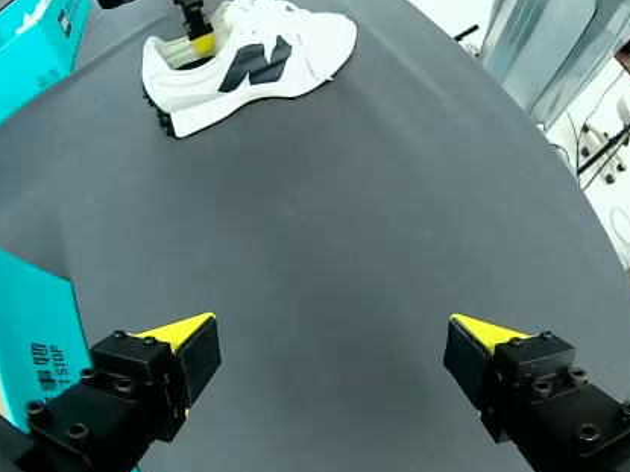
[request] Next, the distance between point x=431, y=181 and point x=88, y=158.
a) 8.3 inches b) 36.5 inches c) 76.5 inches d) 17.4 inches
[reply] d) 17.4 inches
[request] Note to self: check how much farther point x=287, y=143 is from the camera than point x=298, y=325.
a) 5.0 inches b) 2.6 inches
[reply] b) 2.6 inches
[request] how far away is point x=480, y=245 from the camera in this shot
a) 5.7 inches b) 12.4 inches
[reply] b) 12.4 inches
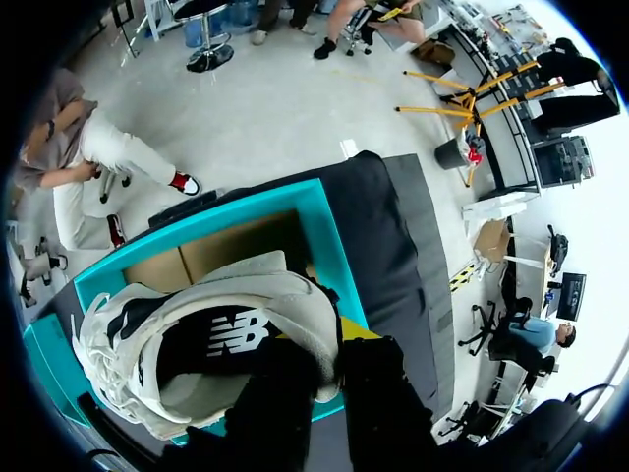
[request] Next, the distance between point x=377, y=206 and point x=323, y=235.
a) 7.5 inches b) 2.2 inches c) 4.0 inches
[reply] a) 7.5 inches
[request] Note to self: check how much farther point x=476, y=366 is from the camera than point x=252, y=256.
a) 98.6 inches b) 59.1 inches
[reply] b) 59.1 inches
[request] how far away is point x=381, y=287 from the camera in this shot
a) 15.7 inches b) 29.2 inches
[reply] a) 15.7 inches
